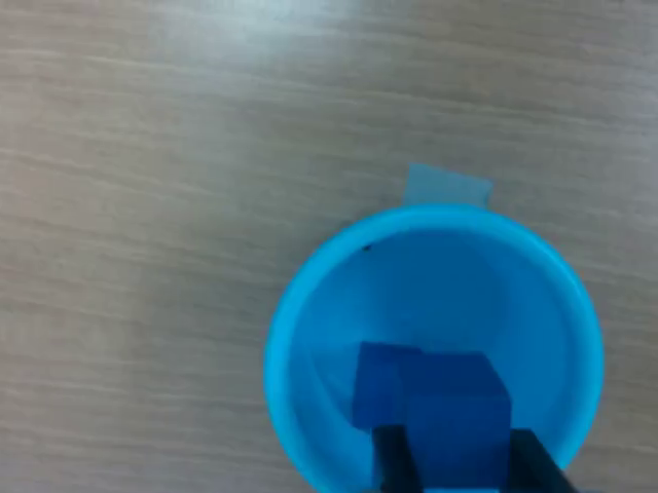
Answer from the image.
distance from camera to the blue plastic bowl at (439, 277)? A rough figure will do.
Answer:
0.25 m.
